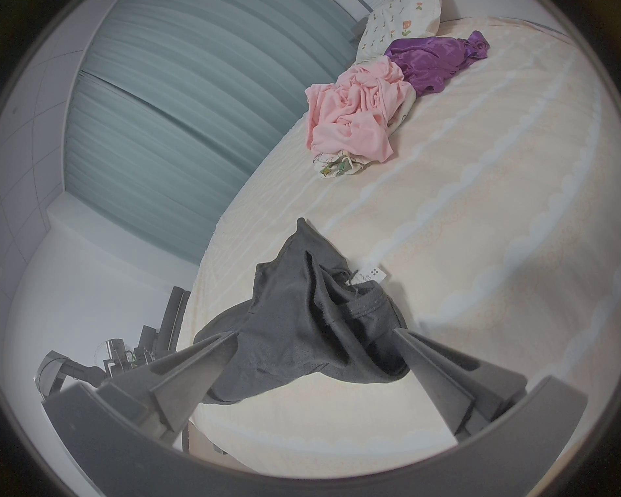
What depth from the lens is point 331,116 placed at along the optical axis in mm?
241

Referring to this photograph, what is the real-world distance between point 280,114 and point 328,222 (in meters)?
1.430

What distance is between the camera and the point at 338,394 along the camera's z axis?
0.374 ft

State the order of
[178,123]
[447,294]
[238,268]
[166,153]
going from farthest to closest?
[166,153]
[178,123]
[238,268]
[447,294]

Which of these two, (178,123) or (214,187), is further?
(214,187)

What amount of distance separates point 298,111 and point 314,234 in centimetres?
144.4

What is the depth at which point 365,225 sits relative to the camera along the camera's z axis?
181 millimetres

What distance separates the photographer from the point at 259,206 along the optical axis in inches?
21.31

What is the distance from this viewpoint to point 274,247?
321 mm

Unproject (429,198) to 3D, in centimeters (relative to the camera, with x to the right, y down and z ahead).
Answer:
(11.1, -4.7, 13.5)

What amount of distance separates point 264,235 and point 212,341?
1.085 feet

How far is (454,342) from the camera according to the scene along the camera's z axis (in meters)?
0.079

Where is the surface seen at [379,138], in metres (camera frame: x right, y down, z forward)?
(0.083, -0.132, 0.174)

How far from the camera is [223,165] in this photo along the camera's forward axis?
4.556ft

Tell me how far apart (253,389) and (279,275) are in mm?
161

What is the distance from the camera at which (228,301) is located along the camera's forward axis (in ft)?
1.265

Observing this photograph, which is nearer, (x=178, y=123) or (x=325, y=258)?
(x=325, y=258)

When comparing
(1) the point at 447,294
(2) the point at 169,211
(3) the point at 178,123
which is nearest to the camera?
(1) the point at 447,294

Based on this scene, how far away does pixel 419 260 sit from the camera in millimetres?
123

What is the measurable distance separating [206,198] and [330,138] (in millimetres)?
1822

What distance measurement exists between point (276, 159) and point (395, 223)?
774 mm

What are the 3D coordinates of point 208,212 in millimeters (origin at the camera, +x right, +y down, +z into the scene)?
(-1162, -413, 1731)
